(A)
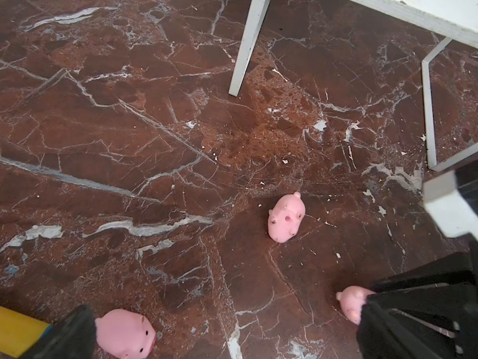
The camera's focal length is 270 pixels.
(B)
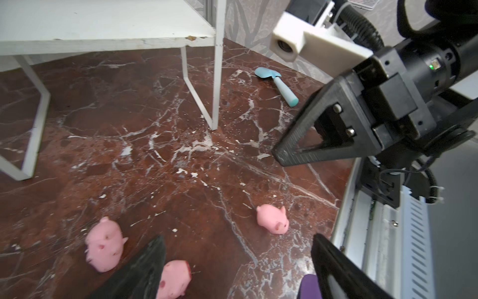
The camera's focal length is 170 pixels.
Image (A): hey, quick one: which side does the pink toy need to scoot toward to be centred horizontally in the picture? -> Right.
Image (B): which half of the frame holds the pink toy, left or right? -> Left.
